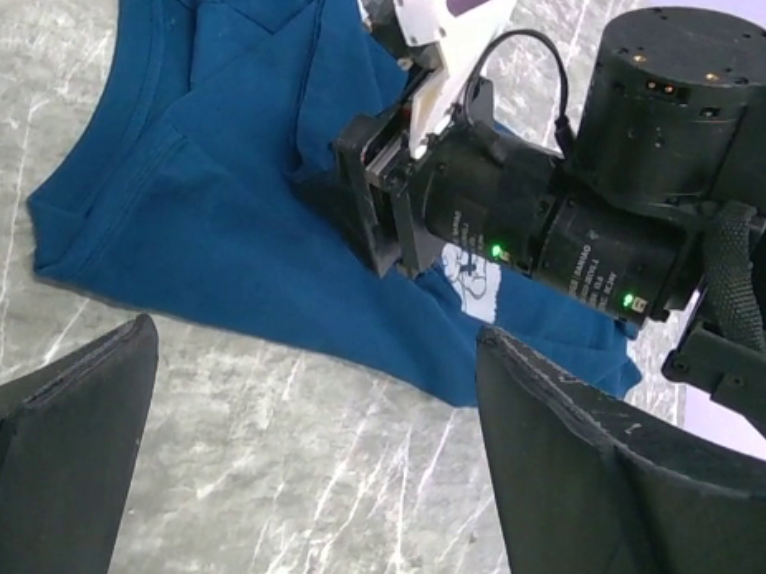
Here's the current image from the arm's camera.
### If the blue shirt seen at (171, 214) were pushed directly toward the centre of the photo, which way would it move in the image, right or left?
Right

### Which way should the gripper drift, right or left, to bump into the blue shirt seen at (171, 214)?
Left

